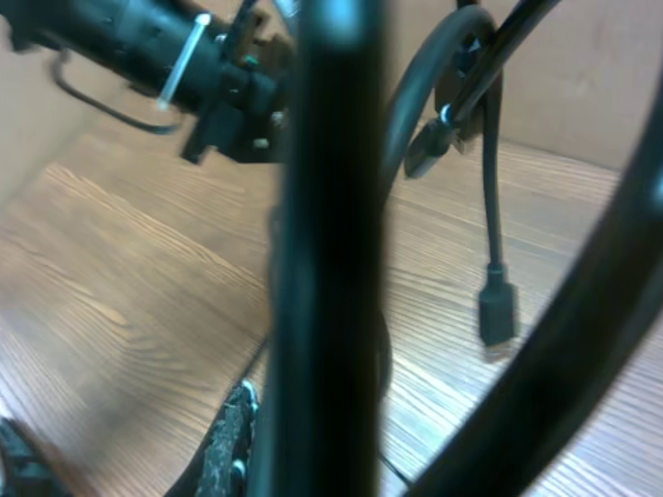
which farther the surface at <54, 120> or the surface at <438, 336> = The surface at <54, 120>.
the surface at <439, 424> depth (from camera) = 0.517 metres.
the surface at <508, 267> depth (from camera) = 0.602 metres.
